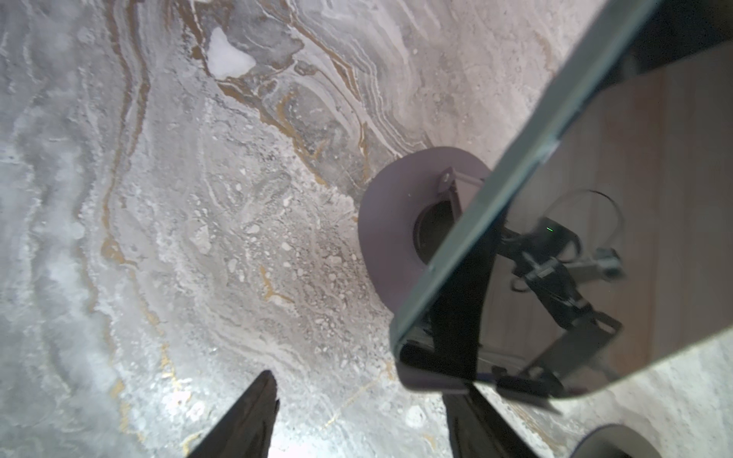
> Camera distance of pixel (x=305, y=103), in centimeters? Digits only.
12.0
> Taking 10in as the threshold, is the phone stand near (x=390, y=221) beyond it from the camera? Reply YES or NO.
NO
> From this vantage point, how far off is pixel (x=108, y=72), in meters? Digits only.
0.106
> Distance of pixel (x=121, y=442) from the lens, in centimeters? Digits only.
10.4
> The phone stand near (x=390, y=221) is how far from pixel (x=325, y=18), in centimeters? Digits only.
9.6
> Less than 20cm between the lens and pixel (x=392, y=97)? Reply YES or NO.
YES
